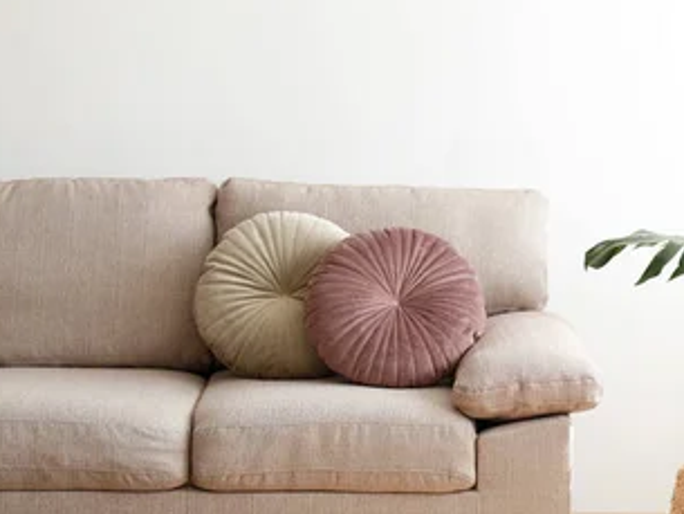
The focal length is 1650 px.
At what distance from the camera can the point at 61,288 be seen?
154 inches

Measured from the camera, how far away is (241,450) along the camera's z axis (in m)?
3.34

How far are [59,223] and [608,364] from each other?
1.46 metres

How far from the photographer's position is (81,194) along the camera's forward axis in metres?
3.99

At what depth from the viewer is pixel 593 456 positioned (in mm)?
4316

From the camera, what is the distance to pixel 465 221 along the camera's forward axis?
12.9 ft

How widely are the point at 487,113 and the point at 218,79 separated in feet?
2.32

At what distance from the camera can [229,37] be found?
14.1 feet

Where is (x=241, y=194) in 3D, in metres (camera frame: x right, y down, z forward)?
(-0.24, -0.15, 3.99)

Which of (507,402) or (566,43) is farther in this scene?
(566,43)

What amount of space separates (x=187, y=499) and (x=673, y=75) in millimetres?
1763

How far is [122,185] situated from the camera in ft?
13.2

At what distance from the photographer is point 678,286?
169 inches

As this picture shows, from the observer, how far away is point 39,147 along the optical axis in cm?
433

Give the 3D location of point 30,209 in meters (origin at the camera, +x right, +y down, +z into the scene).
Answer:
(-0.74, -0.11, 3.96)

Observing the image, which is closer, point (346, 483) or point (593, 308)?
point (346, 483)

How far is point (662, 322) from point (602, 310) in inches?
6.3

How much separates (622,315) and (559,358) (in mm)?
977

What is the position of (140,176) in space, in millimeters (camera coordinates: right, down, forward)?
(-527, -211, 4327)

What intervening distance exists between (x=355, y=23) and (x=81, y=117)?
754mm
